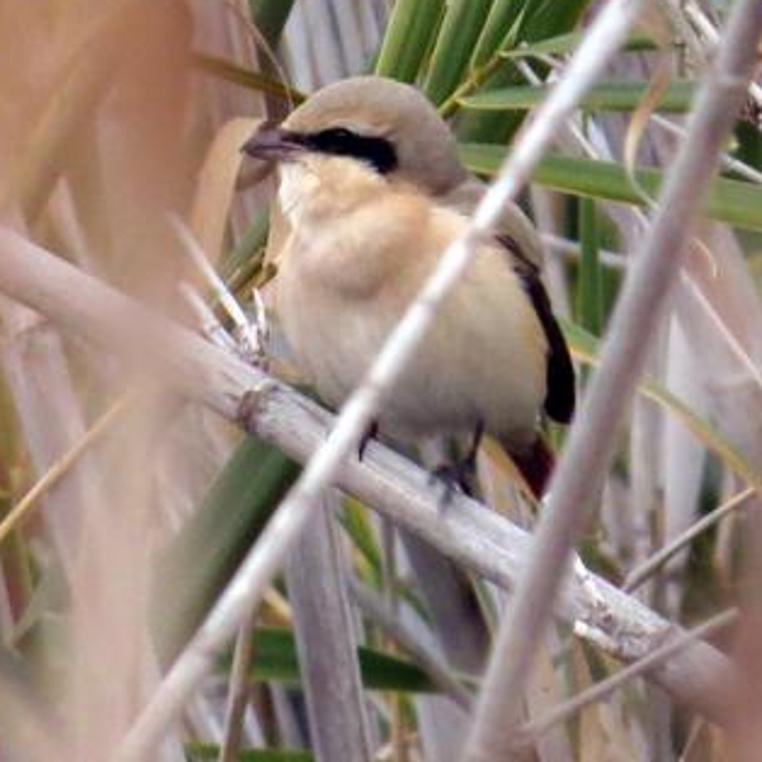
[INFO] camera range to the bird at [384, 258]: 29.2 in.
[INFO] measured depth of the green leaf at [622, 190]: 27.7 in.
[INFO] point [476, 8] camera distance: 28.6 in.
[INFO] estimated depth of point [139, 146]: 20.3 in.
[INFO] point [287, 270] distance to camera: 29.8 in.
[INFO] measured depth of point [518, 8]: 28.9 in.
